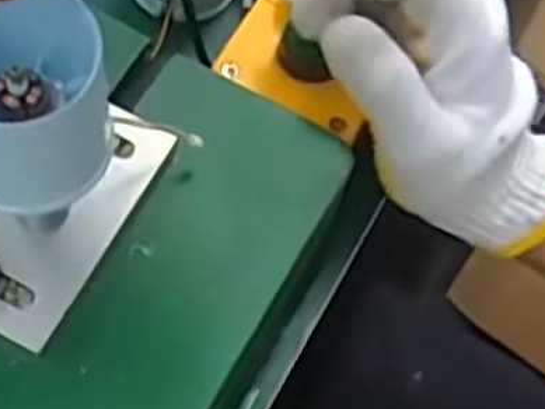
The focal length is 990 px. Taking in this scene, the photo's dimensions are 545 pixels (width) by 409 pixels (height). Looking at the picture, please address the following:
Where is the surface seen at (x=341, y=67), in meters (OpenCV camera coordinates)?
(0.026, -0.053, 0.384)

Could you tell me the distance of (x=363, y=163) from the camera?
40.7 cm

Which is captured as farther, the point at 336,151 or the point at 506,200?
the point at 506,200

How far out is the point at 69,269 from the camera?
351 mm

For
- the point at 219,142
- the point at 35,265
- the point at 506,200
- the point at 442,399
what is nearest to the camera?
the point at 35,265

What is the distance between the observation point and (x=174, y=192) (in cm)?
37.7

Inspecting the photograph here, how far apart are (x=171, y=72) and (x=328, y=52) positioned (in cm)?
6.4

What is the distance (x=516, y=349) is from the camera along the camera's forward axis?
91.2cm

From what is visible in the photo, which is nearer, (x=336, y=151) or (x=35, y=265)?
(x=35, y=265)

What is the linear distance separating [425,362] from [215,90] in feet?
0.924

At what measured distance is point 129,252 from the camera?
364mm

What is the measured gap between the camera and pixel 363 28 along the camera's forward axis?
37.8 cm

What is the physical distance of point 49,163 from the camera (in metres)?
0.300

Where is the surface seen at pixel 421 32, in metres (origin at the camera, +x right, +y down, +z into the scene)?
(0.057, -0.067, 0.390)

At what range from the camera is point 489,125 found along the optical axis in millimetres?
398

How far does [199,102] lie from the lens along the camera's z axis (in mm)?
393

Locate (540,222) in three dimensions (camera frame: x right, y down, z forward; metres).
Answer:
(0.115, 0.008, 0.436)

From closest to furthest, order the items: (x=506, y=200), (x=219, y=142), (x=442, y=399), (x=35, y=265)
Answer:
(x=35, y=265), (x=219, y=142), (x=506, y=200), (x=442, y=399)

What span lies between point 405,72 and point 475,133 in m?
0.040

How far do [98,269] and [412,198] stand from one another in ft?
0.472

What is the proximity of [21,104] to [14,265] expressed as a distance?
3.13 inches

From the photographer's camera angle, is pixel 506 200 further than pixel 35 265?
Yes

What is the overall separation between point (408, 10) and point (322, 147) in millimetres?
61
